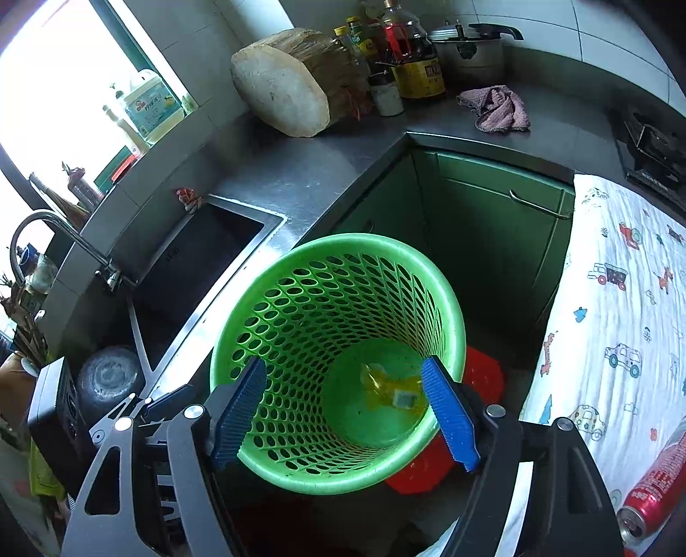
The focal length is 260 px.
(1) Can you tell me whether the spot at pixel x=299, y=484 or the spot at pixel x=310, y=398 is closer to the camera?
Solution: the spot at pixel x=299, y=484
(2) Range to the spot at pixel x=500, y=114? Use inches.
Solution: roughly 13.6 inches
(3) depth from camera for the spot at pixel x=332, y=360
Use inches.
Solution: roughly 18.2 inches
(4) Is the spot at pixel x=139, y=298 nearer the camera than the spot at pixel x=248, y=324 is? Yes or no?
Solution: no
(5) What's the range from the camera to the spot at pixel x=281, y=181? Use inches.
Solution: roughly 19.6 inches
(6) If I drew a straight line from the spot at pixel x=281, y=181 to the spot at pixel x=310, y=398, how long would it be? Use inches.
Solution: roughly 16.4 inches
